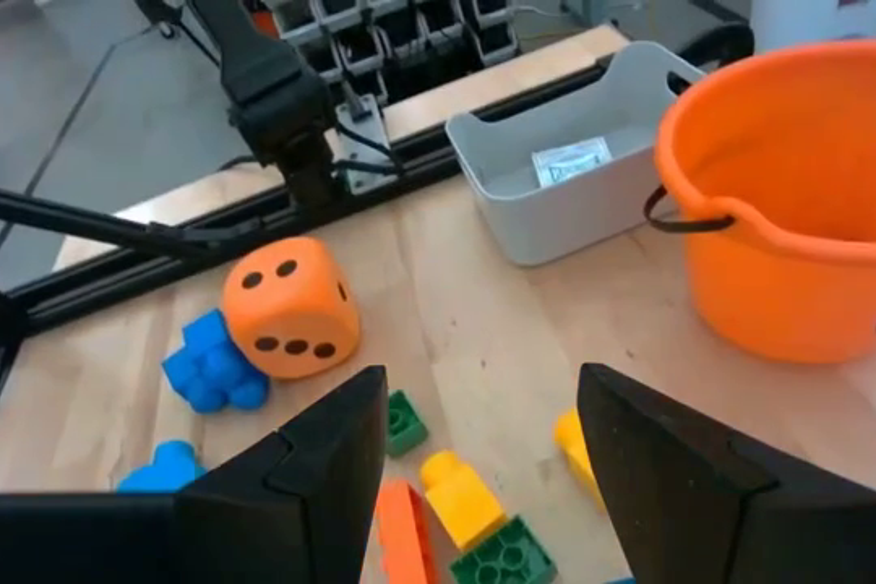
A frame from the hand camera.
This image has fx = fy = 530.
[request] What's the left-right separation from the fingertips to the orange die at x=291, y=309 in m?
[reply] 0.107 to the left
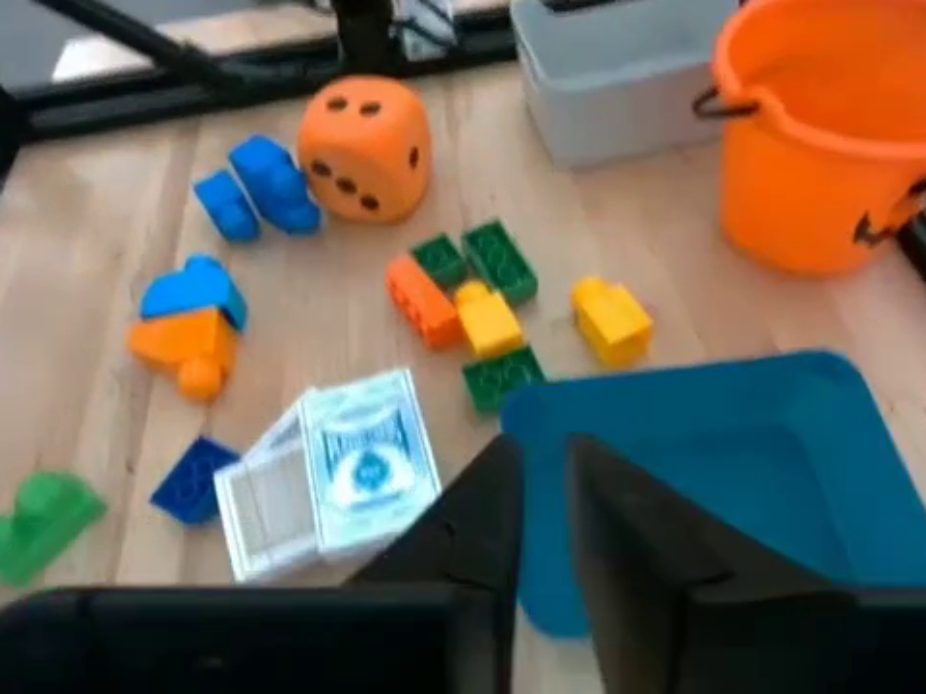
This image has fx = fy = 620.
[request] What's the left-right separation from the fingertips to the bucket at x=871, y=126 in m?
[reply] 0.262 to the right
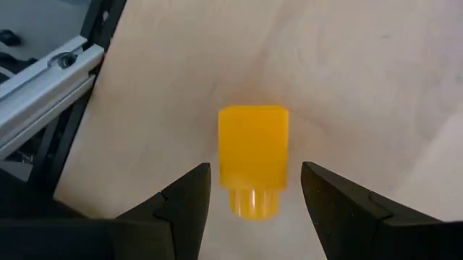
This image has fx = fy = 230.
[request] What's the left-right separation from the fingertips to the metal frame rail in m?
[reply] 0.108 to the left
